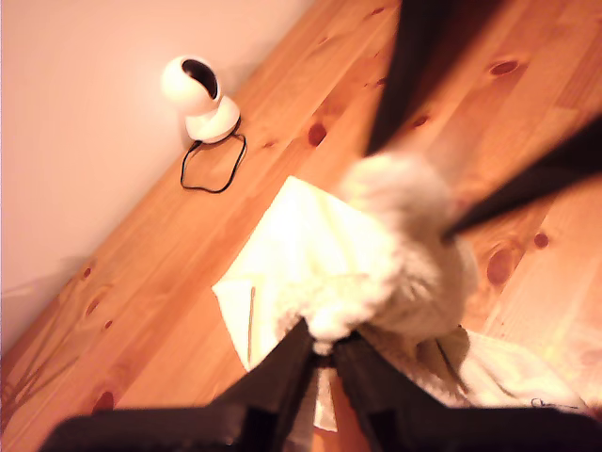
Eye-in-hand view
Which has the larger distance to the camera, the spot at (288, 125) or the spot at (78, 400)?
the spot at (288, 125)

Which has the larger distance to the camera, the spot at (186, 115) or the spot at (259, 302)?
the spot at (186, 115)

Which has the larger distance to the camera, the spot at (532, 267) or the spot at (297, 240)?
the spot at (297, 240)

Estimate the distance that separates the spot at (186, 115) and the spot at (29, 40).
195 mm

